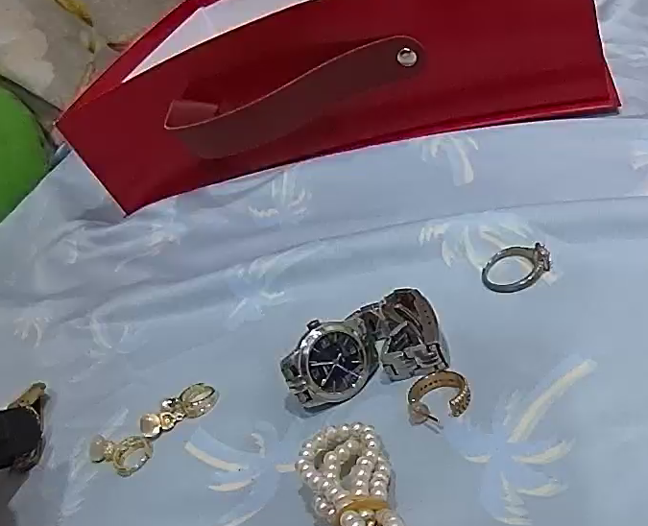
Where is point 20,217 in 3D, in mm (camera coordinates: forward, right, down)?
(539, -298, -62)

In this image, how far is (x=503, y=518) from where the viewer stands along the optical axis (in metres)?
0.124

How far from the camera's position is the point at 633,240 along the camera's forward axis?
0.187 meters

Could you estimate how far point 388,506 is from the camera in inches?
5.47

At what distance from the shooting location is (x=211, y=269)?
278 millimetres

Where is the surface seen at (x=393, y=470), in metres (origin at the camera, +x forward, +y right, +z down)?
(0.148, 0.018, 0.054)

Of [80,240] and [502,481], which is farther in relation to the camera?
[80,240]

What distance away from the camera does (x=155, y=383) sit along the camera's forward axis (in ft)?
0.737

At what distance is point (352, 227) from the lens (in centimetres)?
26.3

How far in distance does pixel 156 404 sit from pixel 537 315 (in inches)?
5.48

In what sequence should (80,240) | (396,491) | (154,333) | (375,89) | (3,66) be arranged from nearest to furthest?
(396,491) → (154,333) → (375,89) → (80,240) → (3,66)

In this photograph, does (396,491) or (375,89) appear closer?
(396,491)

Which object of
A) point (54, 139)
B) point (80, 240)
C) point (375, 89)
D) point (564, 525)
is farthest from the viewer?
point (54, 139)

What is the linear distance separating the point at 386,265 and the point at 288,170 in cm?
12.0

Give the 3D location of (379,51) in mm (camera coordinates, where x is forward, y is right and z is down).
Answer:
(286, 25, -108)

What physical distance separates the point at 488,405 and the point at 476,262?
0.067 m

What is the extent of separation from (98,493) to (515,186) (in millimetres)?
203

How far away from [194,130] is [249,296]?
111 millimetres

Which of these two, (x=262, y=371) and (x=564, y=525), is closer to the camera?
(x=564, y=525)

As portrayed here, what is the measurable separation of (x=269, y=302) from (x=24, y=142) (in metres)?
0.550

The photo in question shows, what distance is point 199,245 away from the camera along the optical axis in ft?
1.018

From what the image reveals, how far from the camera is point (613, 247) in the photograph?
0.188 meters

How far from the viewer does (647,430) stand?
128mm
